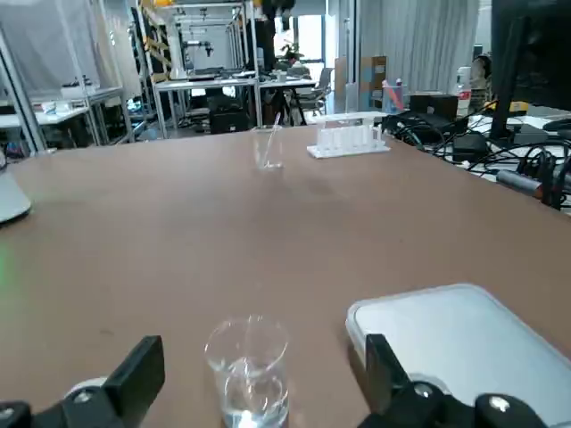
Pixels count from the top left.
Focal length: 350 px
I'm trying to figure out how much farther back the spot at pixel (65, 104) is than the spot at pixel (446, 131). Any idea, in m? 1.506m, approximately.
Find the depth of the spot at pixel (358, 219). Report lengths in m. 0.579m, roughly.
Not the pixel distance, the real one: how far is the spot at pixel (517, 160) from the spot at pixel (485, 316), in m? Estimated: 0.709m.
